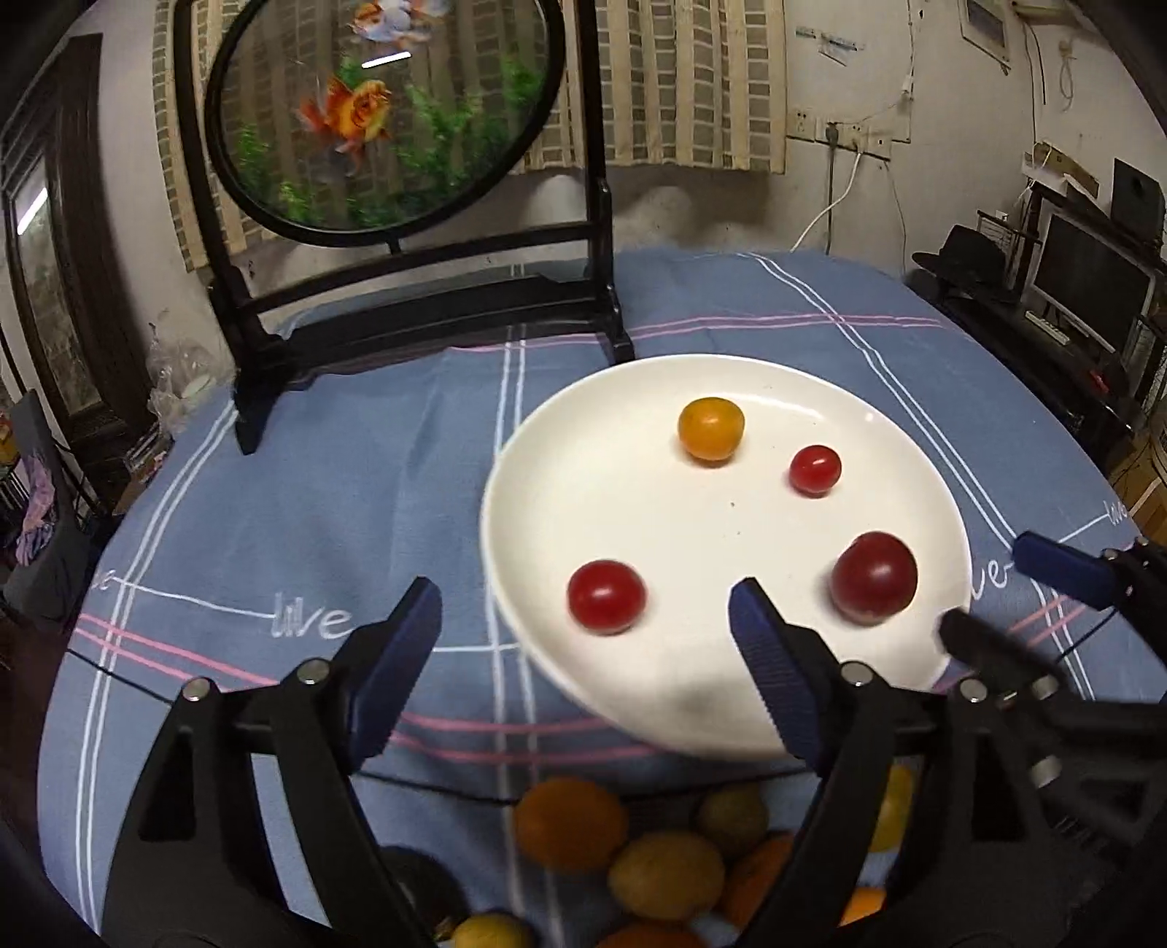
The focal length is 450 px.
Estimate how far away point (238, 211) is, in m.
0.651
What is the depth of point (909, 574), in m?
0.152
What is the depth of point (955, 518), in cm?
17.8
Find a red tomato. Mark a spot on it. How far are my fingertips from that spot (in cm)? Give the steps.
Where the fingertips would meet: pixel (582, 579), depth: about 13.1 cm
Red tomato: pixel (607, 595), depth: about 16.9 cm
Ahead = object depth - fingertip depth = 16.9 - 13.1 = 3.8 cm
Right of the fingertips: about 1.0 cm
Down from the fingertips: about 1.7 cm
Distance = sqrt(ahead^2 + right^2 + down^2) = sqrt(3.8^2 + 1.0^2 + 1.7^2) = 4.3 cm
